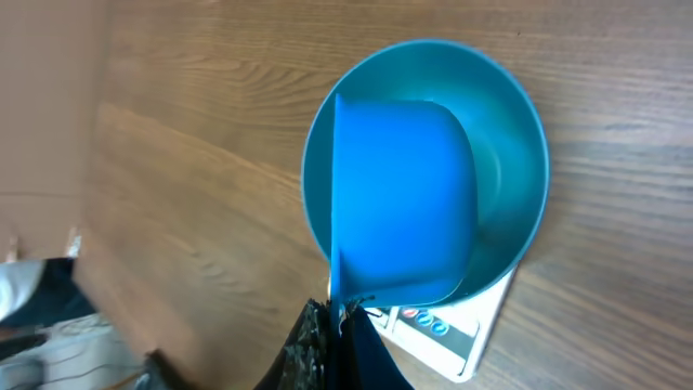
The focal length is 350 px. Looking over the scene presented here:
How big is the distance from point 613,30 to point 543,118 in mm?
71

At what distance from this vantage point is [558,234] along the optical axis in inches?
10.17

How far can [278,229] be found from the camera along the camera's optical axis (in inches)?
16.85

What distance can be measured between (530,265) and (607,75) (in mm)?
147

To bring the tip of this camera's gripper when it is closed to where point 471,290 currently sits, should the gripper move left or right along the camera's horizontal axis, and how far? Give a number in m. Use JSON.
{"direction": "right", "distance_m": 0.073}

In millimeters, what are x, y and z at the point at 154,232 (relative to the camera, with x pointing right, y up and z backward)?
(-331, -68, -612)

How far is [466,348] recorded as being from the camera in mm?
278

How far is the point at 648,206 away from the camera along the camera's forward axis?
0.229 meters

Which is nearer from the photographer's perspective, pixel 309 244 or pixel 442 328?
pixel 442 328

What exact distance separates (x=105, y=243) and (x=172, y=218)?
28.4 centimetres

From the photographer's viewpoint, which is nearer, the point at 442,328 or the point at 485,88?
the point at 485,88

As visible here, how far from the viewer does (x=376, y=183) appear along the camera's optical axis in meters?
0.092

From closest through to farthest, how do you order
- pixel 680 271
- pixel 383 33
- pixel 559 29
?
pixel 680 271, pixel 559 29, pixel 383 33

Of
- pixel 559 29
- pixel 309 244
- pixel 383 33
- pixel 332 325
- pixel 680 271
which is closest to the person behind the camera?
pixel 332 325

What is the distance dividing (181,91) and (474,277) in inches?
21.21

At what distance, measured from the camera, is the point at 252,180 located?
0.459m

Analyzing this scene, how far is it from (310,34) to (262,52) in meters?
0.081

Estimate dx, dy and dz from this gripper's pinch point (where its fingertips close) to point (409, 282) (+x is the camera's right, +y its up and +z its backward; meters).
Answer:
(0.018, 0.011, -0.001)

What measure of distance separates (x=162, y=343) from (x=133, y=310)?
4.60 inches

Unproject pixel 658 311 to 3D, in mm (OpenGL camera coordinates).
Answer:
(204, -76, -225)

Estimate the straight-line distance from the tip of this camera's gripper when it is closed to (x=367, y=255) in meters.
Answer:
0.020

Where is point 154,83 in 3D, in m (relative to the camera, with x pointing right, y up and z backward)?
(-0.338, 0.195, -0.623)

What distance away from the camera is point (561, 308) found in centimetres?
25.6

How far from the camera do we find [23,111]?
69.0 centimetres

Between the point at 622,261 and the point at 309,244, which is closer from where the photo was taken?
the point at 622,261

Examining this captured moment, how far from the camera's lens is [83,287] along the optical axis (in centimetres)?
80.5

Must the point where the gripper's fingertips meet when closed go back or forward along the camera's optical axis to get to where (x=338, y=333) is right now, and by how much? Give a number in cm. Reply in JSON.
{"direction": "back", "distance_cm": 1.9}
